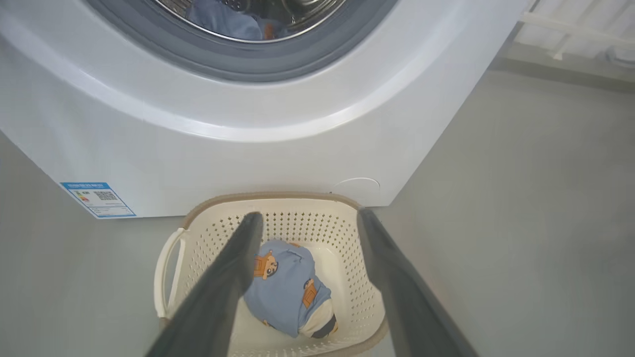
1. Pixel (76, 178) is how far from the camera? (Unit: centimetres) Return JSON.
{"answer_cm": 34.1}
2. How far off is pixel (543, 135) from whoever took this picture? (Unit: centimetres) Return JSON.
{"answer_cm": 89.1}
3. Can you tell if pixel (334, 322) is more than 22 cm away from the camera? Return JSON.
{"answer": true}
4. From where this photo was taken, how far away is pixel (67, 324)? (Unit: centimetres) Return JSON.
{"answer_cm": 35.2}
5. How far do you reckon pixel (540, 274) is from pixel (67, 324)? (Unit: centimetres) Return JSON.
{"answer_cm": 90.1}
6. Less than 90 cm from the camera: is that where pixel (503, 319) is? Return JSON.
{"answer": true}
